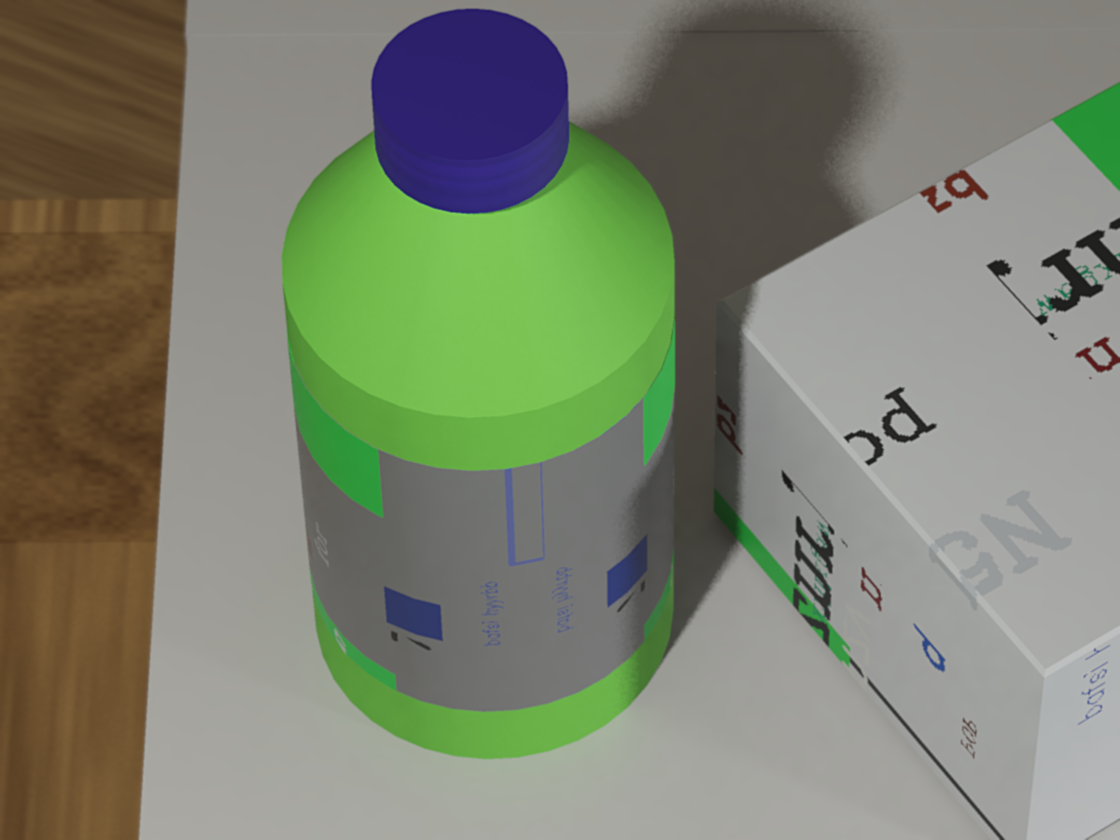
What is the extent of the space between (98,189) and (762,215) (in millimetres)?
431

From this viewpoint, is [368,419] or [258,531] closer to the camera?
[368,419]

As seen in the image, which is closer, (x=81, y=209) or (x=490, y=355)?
(x=490, y=355)

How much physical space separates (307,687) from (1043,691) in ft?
0.46

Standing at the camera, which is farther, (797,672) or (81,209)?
(81,209)

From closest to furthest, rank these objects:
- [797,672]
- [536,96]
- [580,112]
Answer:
[536,96] < [797,672] < [580,112]

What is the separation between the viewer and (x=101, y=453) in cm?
105.5

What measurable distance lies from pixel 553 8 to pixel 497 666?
170 mm

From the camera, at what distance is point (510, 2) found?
976mm

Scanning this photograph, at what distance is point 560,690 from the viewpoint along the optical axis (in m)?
0.86

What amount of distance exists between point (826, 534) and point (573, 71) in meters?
0.14

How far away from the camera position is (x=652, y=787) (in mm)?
873

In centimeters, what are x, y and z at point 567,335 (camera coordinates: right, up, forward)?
(0.1, 1.3, 79.6)

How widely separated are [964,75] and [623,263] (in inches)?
7.09

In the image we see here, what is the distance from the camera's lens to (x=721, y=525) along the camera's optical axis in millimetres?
905

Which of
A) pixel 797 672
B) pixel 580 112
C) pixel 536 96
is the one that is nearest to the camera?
pixel 536 96

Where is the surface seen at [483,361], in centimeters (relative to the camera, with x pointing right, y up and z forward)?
(-1.2, 0.9, 79.4)

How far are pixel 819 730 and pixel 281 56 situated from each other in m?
0.18

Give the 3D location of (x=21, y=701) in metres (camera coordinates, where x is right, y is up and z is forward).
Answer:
(-0.111, -0.058, 1.058)

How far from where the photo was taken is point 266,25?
3.195 feet

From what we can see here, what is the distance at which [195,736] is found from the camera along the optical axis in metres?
0.88

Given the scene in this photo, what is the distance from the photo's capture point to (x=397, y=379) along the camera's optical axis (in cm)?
79.7

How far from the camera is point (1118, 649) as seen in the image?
2.690ft
